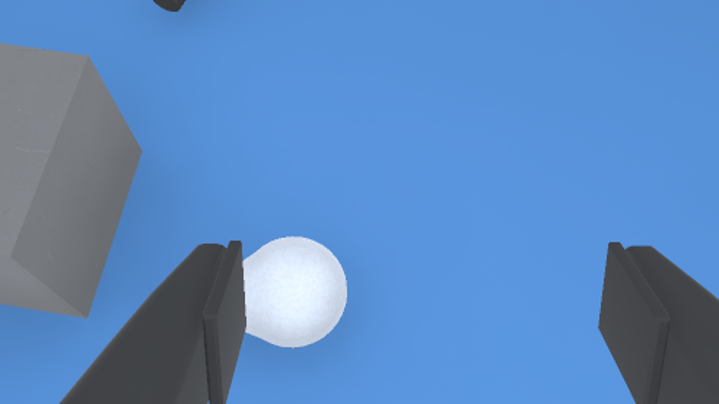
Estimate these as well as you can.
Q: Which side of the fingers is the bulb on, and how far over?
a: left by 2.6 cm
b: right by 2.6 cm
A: a: left by 2.6 cm
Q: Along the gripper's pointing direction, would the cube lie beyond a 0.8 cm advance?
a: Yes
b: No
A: a: Yes
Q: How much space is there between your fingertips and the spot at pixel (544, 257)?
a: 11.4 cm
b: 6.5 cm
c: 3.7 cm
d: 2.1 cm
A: b: 6.5 cm
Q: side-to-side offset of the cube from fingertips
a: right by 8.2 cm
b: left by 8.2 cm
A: b: left by 8.2 cm
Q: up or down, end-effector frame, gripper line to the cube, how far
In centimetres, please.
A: up by 1.3 cm
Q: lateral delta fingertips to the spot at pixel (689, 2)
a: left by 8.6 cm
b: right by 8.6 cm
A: b: right by 8.6 cm
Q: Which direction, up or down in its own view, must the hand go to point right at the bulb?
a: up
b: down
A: b: down
